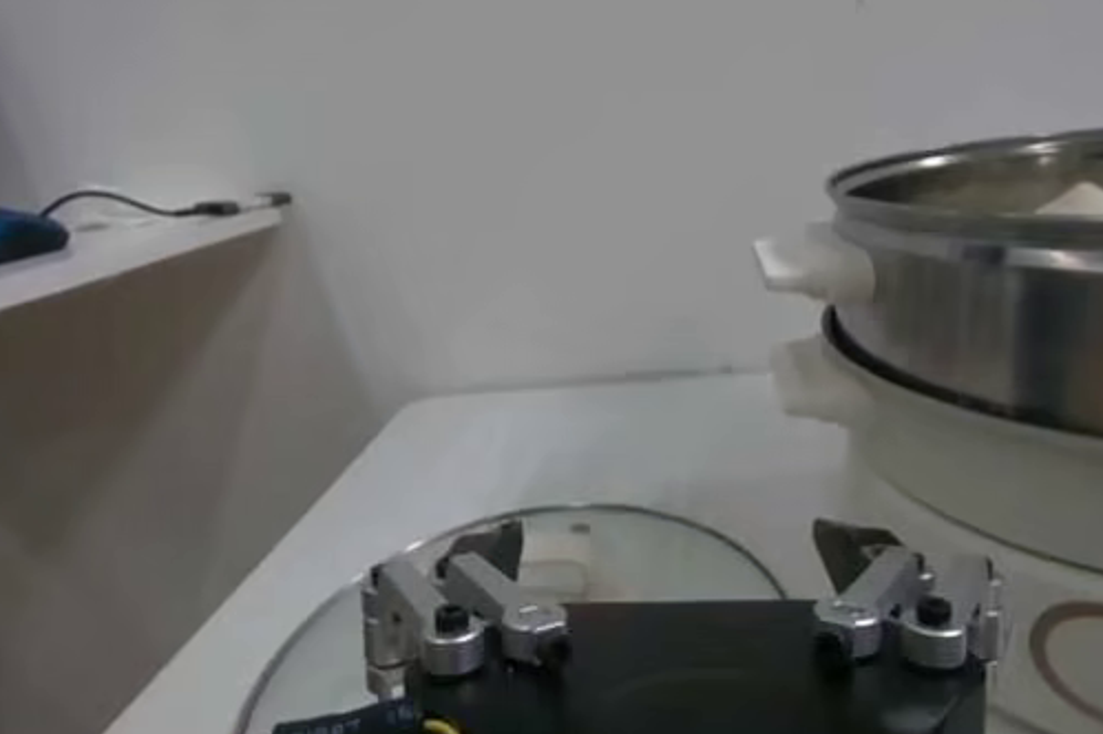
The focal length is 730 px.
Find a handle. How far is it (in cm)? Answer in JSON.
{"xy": [818, 266], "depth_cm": 31.4}
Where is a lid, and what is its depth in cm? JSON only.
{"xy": [308, 679], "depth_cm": 38.6}
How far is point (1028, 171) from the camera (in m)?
0.438
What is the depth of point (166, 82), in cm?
66.2
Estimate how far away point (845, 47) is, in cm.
61.3
